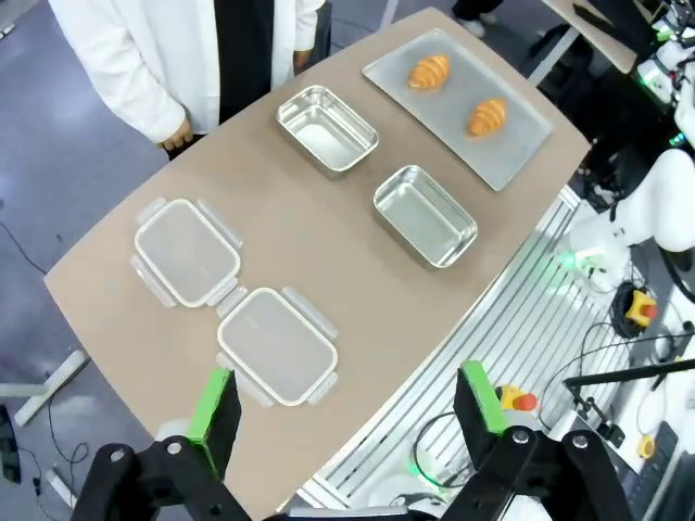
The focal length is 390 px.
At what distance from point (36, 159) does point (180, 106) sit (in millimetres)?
1541

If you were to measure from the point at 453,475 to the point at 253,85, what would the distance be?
92.2 centimetres

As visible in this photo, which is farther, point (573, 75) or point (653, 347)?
point (573, 75)

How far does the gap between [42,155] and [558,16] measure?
3.784m

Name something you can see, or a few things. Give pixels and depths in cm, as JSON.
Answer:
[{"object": "person", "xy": [244, 54], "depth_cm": 67.7}]

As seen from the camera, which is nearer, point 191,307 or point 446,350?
point 191,307

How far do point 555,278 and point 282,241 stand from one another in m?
0.698

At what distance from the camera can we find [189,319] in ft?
2.059

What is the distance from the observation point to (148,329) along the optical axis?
24.03 inches

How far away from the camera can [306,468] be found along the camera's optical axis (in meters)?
0.591

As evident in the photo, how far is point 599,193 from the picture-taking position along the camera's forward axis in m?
1.753

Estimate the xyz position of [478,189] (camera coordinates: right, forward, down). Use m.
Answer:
(0.277, 0.791, -0.162)

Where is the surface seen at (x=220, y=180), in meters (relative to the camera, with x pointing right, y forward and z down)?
(-0.237, 0.702, -0.161)

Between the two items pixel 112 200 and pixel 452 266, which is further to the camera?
pixel 112 200

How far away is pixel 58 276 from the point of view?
602 mm

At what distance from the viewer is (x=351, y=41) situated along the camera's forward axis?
200.2cm

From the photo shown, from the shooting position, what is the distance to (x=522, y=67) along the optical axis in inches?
85.90

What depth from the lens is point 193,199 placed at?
0.685m
